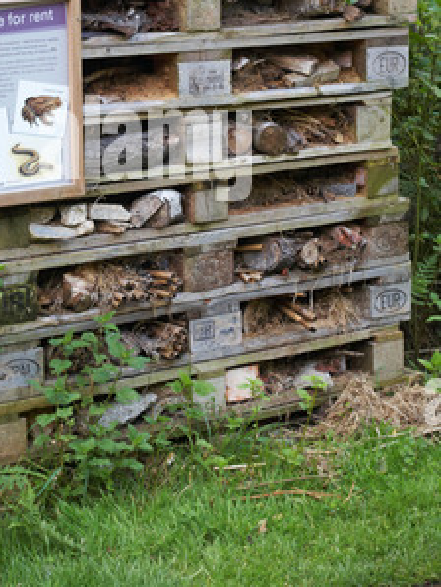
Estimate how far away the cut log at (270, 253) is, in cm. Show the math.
Edges: (240, 260), (299, 249)
True span ≈ 26.3 cm
Span in pixels = √((299 − 240)² + (260 − 249)²) = 60 px
Focal length ≈ 1140 px
Distance from the camera = focal length × true span / span in pixels = 1140 × 26.3 / 60 = 499.7 cm
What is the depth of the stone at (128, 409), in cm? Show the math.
Edges: (99, 419), (155, 402)
True span ≈ 23.6 cm
Span in pixels = √((155 − 99)² + (419 − 402)²) = 59 px
Distance from the camera = focal length × true span / span in pixels = 1140 × 23.6 / 59 = 456.0 cm
